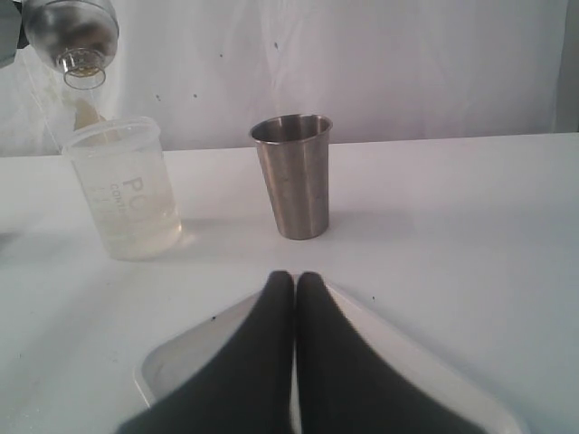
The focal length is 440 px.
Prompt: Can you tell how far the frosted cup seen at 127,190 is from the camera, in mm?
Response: 470 mm.

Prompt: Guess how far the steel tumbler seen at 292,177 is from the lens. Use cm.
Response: 45.6 cm.

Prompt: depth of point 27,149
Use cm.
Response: 93.1 cm.

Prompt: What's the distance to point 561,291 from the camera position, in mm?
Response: 376 mm.

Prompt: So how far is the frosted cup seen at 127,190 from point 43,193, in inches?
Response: 14.7 in.

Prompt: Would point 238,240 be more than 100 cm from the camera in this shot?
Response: Nope.

